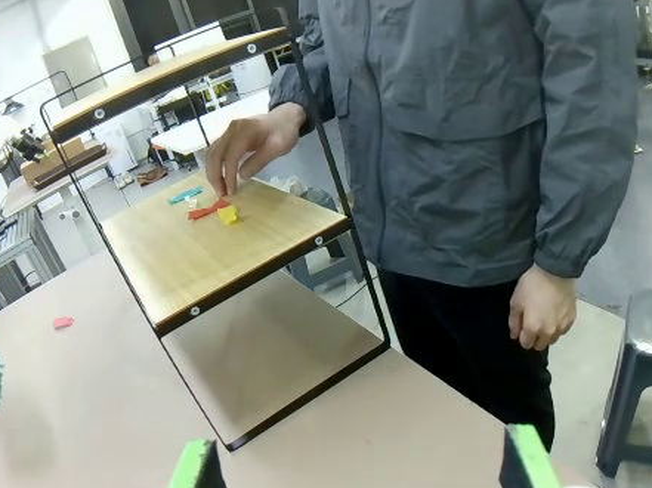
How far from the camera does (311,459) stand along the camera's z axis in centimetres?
46.1

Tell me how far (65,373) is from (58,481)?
0.24 metres

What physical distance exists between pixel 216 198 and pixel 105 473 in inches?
14.17

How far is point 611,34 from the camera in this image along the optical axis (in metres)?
0.44

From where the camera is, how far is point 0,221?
241.5 centimetres

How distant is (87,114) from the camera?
355 mm

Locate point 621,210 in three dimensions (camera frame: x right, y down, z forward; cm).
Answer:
(135.2, -17.7, 218.3)

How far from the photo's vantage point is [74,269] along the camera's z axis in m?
1.11

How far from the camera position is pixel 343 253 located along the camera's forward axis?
2.69 meters

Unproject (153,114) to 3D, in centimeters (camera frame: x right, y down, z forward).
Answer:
(-194.6, -148.4, 569.8)

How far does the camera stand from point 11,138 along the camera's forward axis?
7.099 feet

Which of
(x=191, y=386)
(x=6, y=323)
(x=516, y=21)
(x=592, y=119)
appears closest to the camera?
(x=592, y=119)

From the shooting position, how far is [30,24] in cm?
497.8

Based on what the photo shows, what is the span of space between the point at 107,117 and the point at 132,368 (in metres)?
0.43

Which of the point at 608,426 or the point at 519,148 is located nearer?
the point at 519,148

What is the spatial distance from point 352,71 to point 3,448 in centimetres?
69.4

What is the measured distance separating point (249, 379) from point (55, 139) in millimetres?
353

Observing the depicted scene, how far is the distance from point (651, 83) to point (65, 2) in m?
5.94

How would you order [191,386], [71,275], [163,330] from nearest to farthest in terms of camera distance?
[163,330] → [191,386] → [71,275]

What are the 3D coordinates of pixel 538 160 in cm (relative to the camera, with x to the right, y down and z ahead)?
(25.0, -10.2, 59.0)

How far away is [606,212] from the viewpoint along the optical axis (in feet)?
1.64

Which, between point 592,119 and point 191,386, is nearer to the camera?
point 592,119

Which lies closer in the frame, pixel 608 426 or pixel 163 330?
pixel 163 330
